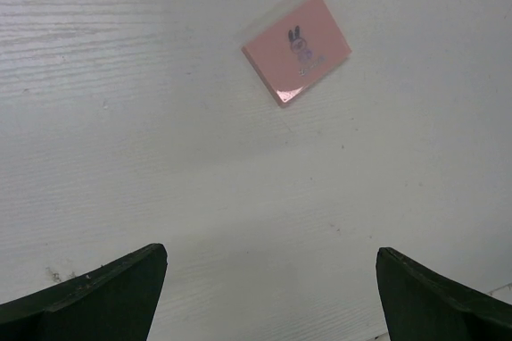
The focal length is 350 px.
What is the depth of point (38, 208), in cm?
23.1
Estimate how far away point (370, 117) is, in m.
0.30
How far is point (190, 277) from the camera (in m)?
0.27
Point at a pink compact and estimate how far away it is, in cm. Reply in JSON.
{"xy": [304, 45], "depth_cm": 26.4}
